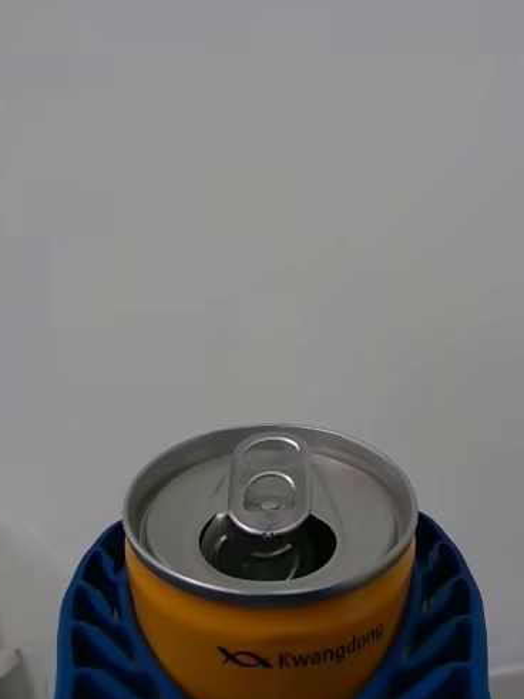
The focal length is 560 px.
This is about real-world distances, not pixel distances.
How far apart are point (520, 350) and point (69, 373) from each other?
409 mm

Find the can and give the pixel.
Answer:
(272, 582)

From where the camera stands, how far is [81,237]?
48.1 cm

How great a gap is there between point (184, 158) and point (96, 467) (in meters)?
0.313

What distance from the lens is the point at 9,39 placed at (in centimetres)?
49.0

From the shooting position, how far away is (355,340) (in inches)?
13.62

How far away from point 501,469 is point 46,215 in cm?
42.7

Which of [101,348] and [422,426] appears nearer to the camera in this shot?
[422,426]

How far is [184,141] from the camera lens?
392 mm

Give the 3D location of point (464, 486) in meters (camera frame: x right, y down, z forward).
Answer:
(0.118, 0.079, 0.324)

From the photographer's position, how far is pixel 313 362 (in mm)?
368

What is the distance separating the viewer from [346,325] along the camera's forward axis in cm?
34.7

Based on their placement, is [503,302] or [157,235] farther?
[157,235]

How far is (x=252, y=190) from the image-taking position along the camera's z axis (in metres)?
0.366

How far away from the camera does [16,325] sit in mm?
571

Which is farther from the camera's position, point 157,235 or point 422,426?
point 157,235

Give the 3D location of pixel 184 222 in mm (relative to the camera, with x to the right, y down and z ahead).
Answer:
(-57, -93, 408)

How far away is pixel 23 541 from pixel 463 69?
2.198 ft
